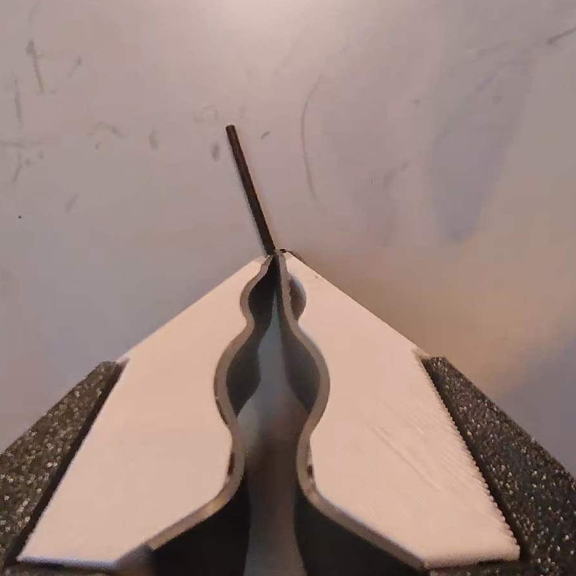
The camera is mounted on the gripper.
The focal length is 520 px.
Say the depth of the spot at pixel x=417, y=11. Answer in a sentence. The camera is 0.177 metres from the spot at pixel x=417, y=11.
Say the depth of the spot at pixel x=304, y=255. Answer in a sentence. The camera is 0.157 metres from the spot at pixel x=304, y=255.
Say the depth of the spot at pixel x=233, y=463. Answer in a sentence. The camera is 0.075 metres from the spot at pixel x=233, y=463.
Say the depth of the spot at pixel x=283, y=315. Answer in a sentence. The camera is 0.127 metres from the spot at pixel x=283, y=315.
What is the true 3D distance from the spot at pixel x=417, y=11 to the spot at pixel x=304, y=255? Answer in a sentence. It's about 0.092 metres.
